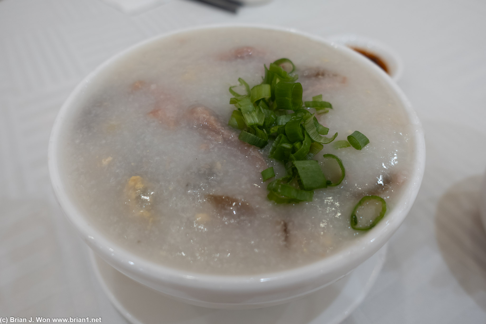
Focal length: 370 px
Judging by the image, how wide do you think the bowl of congee at (x=235, y=162) is? Spell it out. Eighteen centimetres
Compute the depth of the bowl of congee at (x=235, y=162) in camera coordinates. Spell it out. Eighteen centimetres
